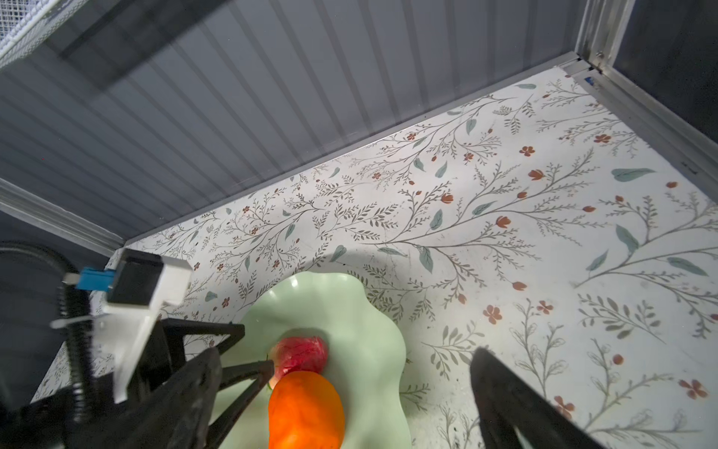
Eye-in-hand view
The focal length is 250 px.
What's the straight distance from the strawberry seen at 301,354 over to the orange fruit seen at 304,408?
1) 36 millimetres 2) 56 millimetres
2)

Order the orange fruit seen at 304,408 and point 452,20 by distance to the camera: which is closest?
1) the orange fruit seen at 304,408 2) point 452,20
1)

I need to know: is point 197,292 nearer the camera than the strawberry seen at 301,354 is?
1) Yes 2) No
2)

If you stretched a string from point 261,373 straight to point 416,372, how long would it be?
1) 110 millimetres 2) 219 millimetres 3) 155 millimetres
3)

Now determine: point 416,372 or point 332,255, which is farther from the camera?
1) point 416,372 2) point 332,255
2)

